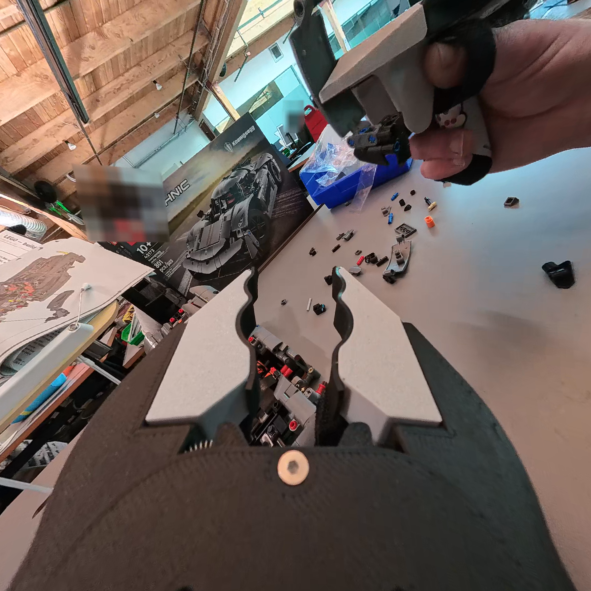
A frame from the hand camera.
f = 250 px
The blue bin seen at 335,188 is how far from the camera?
I'd say 0.514 meters.
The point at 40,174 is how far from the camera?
I'd say 4.794 meters.
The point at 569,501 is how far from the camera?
I'd say 0.109 meters.
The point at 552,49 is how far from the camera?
I'd say 0.144 meters.
